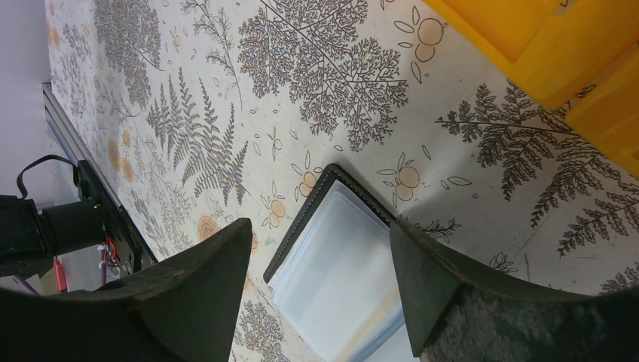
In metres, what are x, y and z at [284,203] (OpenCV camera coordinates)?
(-0.024, 0.012, 0.206)

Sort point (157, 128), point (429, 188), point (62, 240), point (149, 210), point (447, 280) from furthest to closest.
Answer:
point (62, 240) > point (149, 210) > point (157, 128) > point (429, 188) > point (447, 280)

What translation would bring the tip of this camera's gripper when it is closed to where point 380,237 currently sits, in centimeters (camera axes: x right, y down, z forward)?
(3.0, 0.8, 1.4)

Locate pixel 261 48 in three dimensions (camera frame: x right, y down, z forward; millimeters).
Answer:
(-36, -81, 193)

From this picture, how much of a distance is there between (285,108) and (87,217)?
37.2cm

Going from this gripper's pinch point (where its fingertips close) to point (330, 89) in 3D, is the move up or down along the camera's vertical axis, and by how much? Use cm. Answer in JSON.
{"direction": "up", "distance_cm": 6.7}

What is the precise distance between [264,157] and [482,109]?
132 millimetres

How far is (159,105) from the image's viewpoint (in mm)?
293

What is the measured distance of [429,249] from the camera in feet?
0.337

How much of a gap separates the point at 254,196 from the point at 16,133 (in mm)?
624

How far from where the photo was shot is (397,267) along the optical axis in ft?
0.449

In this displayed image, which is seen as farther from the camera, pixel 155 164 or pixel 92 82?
pixel 92 82

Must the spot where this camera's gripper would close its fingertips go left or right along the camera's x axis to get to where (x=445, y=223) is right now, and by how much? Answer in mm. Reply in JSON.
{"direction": "right", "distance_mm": 54}

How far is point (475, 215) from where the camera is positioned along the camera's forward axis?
0.431 feet

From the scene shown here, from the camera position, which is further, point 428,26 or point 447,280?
point 428,26

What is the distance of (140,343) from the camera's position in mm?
60

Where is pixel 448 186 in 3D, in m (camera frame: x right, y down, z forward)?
(0.053, 0.001, 0.136)

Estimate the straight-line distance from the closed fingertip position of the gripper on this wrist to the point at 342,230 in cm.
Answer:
3.3

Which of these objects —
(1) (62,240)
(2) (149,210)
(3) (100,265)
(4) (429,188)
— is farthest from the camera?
(3) (100,265)

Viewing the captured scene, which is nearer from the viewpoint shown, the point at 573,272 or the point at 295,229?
the point at 573,272

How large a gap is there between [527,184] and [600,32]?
0.066 metres

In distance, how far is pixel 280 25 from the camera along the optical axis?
180mm

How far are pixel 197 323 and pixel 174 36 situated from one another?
0.241 m

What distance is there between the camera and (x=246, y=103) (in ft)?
0.695

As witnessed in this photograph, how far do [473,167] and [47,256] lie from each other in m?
0.463

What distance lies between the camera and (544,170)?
0.371ft

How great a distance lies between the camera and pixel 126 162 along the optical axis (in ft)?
1.225
